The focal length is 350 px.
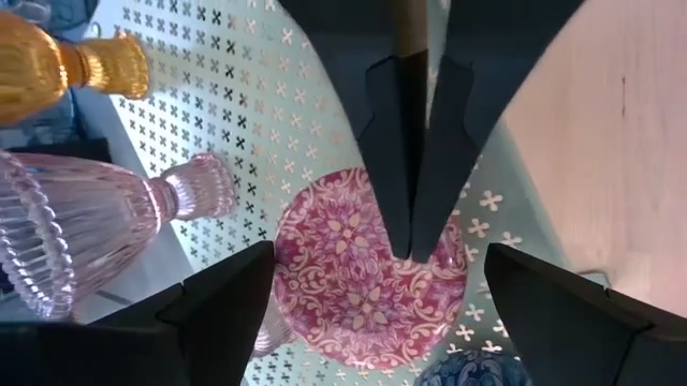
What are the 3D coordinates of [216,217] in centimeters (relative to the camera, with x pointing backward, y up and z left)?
(-20.8, -1.2, 7.8)

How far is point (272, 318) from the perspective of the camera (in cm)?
16.8

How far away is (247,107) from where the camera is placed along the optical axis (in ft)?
0.60

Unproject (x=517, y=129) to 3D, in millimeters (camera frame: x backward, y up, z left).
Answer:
(-240, 47, -119)

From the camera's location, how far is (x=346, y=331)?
102 millimetres

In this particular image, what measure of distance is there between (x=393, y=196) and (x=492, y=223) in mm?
69

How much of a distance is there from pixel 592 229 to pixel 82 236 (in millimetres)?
288

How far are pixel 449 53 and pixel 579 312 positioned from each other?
2.26 inches

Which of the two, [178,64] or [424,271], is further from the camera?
[178,64]

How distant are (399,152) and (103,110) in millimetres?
2509

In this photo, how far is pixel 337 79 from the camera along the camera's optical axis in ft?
0.23

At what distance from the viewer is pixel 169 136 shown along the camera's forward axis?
22.1 cm

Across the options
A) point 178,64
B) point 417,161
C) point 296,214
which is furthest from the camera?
point 178,64

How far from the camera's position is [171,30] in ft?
0.64

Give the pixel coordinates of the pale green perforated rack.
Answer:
(236,97)

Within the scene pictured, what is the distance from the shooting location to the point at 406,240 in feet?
0.29

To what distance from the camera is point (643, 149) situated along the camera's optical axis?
0.21 metres

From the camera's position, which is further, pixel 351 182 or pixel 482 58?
pixel 351 182
